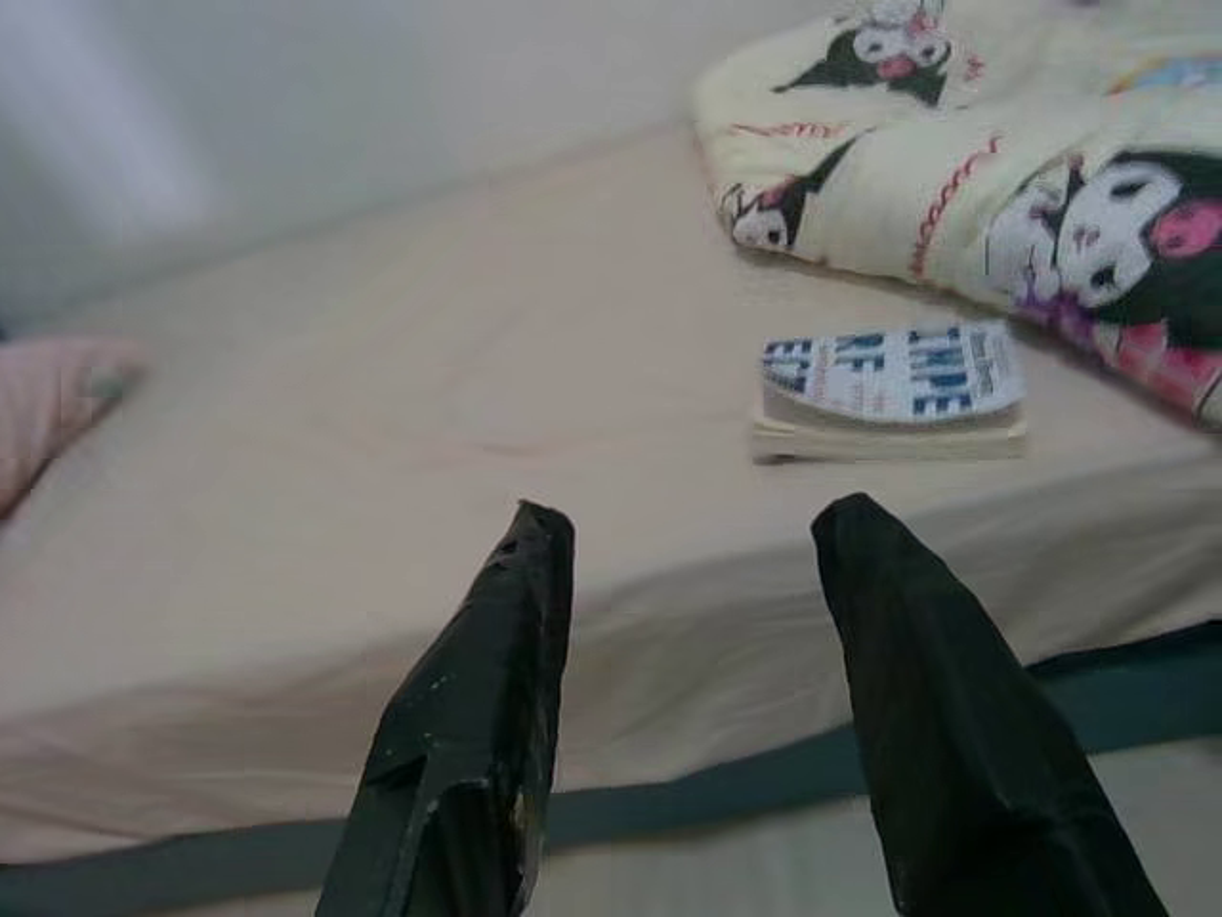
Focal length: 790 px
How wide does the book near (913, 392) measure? 193mm
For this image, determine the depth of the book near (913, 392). 607mm
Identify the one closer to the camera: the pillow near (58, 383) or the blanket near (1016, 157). The blanket
